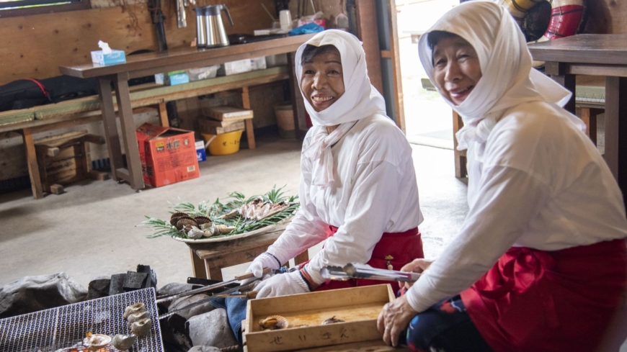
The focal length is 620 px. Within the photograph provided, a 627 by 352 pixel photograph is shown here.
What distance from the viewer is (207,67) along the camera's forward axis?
19.9 feet

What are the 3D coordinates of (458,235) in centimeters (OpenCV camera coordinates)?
(35, 14, 150)

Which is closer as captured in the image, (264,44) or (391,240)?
(391,240)

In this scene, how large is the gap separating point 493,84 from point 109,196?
431 centimetres

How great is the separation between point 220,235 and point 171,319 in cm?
42

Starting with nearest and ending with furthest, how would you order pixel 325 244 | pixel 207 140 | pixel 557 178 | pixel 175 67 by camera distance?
pixel 557 178 → pixel 325 244 → pixel 175 67 → pixel 207 140

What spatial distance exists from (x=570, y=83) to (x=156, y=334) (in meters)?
2.36

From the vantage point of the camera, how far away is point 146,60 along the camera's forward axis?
16.6 ft

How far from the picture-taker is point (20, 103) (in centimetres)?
526

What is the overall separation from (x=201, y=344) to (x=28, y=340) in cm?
59

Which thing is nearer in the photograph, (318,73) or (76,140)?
(318,73)

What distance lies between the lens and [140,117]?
6.59 meters

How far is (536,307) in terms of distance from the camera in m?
1.49

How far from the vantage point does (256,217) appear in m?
2.71

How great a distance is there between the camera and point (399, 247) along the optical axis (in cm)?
204

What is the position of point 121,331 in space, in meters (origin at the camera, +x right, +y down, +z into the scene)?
(-0.66, 0.53, 2.12)

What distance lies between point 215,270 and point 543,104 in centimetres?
149

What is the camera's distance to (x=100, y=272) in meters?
3.66

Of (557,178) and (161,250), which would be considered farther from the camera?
(161,250)

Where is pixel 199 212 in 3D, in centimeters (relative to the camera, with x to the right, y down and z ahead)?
(-52, 17, 284)

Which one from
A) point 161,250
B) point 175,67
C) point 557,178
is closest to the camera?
point 557,178

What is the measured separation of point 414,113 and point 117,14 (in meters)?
3.43

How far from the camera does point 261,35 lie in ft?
20.1
